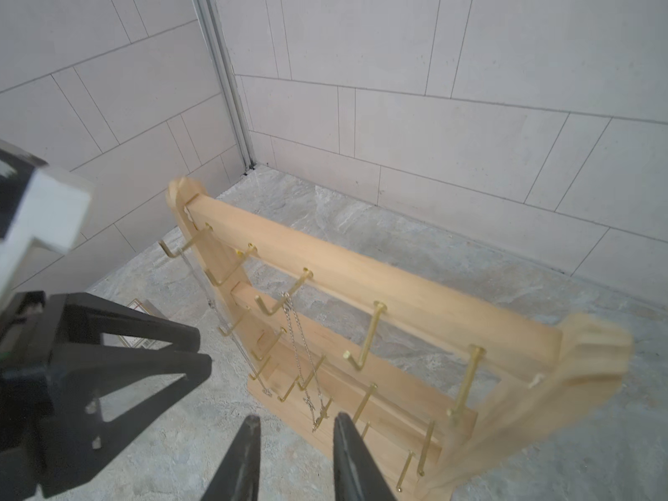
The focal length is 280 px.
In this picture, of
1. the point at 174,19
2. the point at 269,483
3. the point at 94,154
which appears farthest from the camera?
the point at 174,19

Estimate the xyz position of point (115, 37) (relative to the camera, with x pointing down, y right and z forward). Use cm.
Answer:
(-36.7, -40.4, 48.5)

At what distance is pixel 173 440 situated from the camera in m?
0.33

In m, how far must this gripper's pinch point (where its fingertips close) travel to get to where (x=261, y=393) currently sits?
0.30

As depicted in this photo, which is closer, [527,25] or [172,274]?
[527,25]

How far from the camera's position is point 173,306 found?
0.47m

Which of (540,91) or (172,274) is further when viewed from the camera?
(172,274)

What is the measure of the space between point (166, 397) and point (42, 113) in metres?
0.58

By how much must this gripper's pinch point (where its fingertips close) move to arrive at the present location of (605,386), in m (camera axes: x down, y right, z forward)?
(-0.017, 0.092, 0.002)

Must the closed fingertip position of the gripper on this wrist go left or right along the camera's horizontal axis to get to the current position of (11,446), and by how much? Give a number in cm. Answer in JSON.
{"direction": "left", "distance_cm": 11.8}

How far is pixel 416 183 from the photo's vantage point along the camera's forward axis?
55.6cm

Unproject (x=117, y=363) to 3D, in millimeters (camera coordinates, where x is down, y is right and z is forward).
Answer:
(51, -104, 119)

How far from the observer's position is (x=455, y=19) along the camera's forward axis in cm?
39.4

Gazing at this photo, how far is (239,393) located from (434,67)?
1.670ft

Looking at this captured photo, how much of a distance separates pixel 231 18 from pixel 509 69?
52.3cm

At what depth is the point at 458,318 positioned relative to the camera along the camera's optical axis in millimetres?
116

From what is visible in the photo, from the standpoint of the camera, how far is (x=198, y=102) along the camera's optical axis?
0.64 m

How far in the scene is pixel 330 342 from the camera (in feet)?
0.68

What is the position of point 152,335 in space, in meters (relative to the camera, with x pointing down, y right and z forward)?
(0.052, -0.119, 0.166)

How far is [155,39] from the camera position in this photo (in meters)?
0.54

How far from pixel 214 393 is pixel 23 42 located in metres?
0.59

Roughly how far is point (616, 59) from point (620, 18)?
33mm

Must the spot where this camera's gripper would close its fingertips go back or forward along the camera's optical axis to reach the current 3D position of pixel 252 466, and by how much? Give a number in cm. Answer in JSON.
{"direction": "back", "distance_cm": 2.3}

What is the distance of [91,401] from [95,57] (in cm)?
61.8

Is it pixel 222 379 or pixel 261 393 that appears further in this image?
pixel 222 379

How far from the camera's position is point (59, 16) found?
16.48 inches

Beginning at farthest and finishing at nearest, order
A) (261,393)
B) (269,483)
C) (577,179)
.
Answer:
(577,179) → (261,393) → (269,483)
